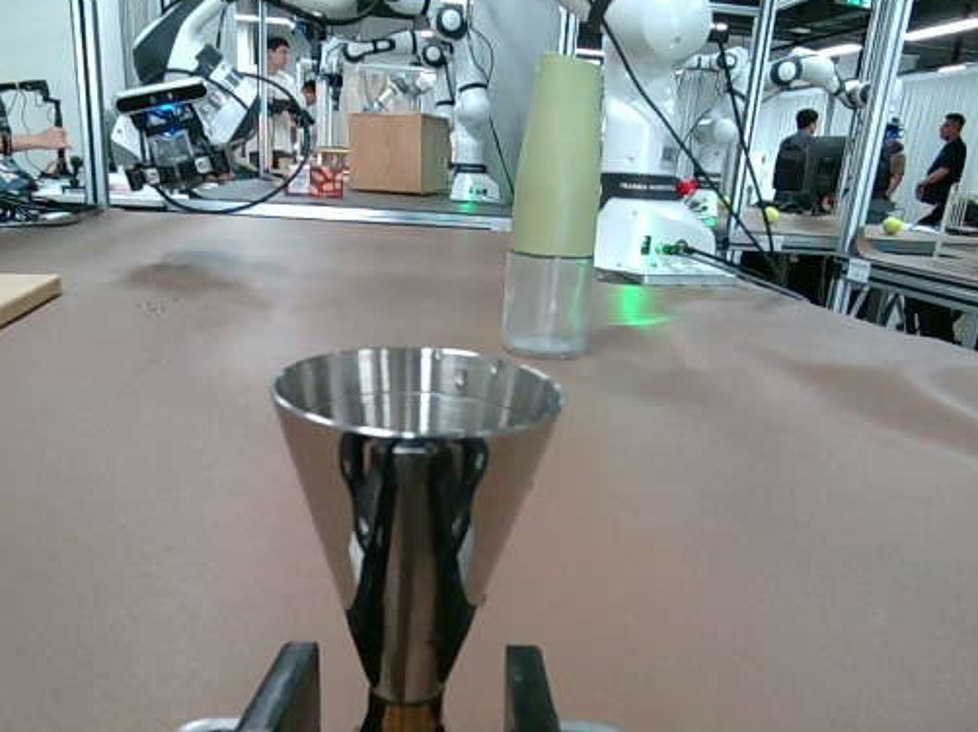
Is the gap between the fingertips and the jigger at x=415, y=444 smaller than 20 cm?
Yes
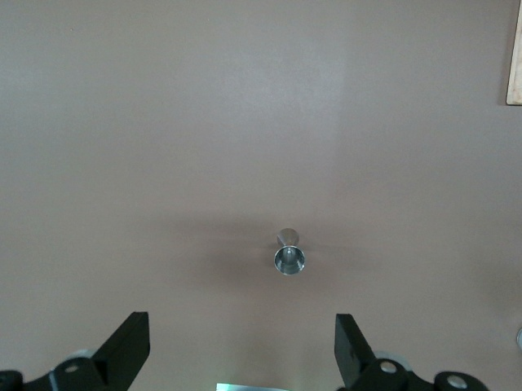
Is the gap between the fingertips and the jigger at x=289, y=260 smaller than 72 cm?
Yes
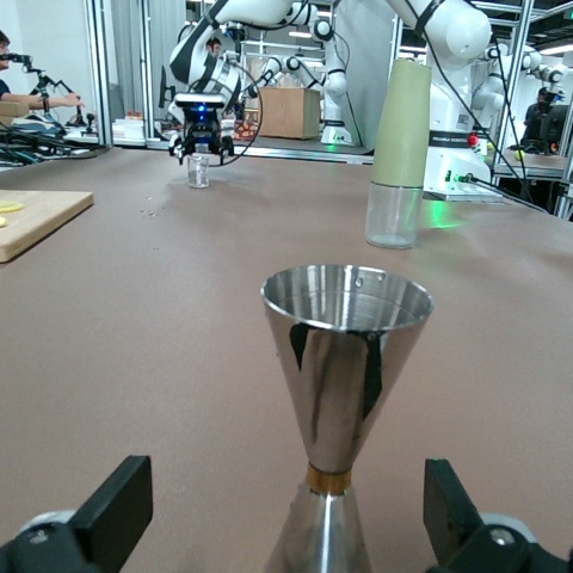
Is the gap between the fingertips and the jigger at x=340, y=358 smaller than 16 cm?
Yes
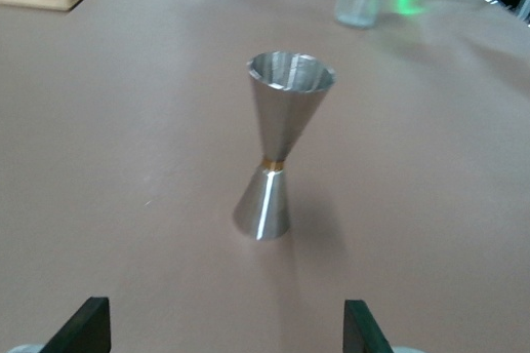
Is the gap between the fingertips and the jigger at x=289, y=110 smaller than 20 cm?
Yes
